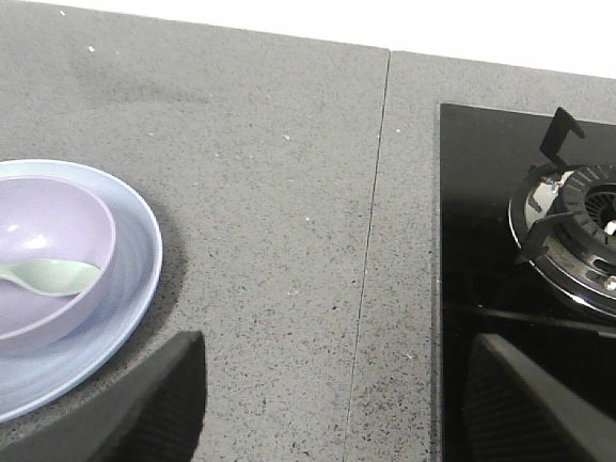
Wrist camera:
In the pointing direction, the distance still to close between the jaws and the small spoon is 23.3 cm.
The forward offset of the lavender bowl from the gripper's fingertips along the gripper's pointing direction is 27.2 cm.
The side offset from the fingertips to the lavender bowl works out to 20.9 cm left.
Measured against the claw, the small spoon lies left.
